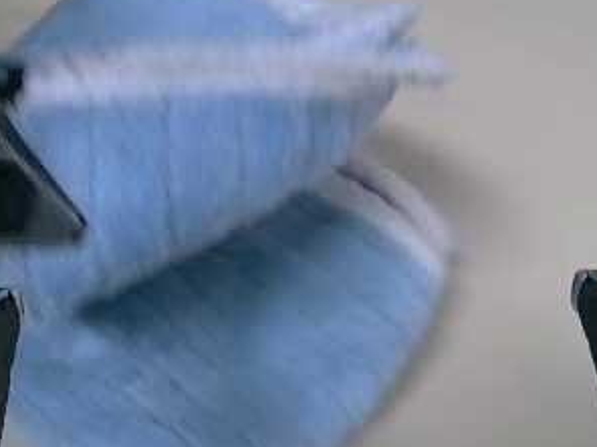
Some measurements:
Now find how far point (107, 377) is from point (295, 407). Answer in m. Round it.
Approx. 0.05 m
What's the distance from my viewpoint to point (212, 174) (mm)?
Approx. 180 mm
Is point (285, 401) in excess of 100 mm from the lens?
Yes
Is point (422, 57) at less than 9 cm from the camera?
No
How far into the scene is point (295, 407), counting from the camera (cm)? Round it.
Approx. 19 cm
